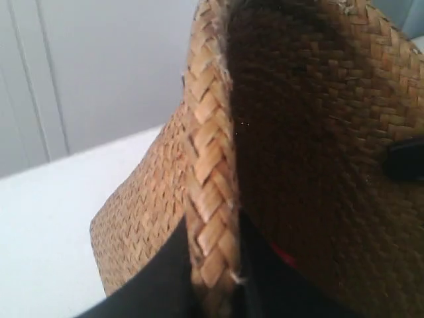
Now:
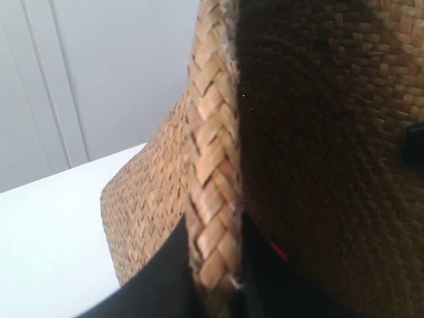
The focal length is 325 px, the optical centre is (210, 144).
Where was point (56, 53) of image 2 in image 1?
[44, 50]
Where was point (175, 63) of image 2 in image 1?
[162, 65]
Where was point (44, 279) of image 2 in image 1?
[26, 270]
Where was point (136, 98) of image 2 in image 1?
[121, 97]
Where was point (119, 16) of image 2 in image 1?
[108, 17]
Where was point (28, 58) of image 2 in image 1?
[17, 55]
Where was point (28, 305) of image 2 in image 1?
[10, 294]
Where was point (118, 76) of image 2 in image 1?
[105, 75]
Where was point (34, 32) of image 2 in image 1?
[24, 30]
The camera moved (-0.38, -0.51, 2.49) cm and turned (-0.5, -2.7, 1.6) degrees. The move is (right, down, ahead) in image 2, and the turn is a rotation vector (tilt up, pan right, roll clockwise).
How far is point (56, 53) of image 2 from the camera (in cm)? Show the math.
Same point in image 1: (44, 50)
Lens distortion: small
Without the rotation = (44, 50) rotated by (0.5, 2.7, -1.6) degrees = (60, 53)
Parallax in x = 60 - 56 = 4 px, too small to triangulate
Estimated depth ~ 54.5 cm
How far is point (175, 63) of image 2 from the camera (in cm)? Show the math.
Same point in image 1: (162, 65)
Lens distortion: small
Without the rotation = (162, 65) rotated by (0.5, 2.7, -1.6) degrees = (175, 64)
Parallax in y = 64 - 63 = 1 px, too small to triangulate
Estimated depth ~ 68.2 cm
